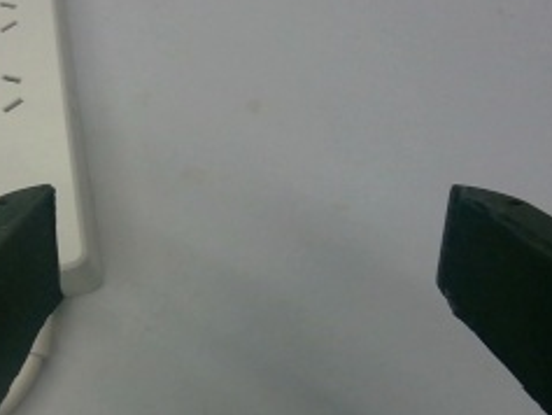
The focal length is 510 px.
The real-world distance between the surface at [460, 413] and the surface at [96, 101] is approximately 18.1 centimetres.
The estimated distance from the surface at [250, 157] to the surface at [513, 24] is 15.4 centimetres.
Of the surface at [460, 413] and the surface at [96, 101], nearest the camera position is the surface at [460, 413].
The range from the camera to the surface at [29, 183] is 16.6 centimetres.
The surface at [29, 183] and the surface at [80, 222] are 2.4 centimetres apart.
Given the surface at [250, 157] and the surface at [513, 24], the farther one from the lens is the surface at [513, 24].
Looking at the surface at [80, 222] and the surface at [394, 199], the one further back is the surface at [394, 199].
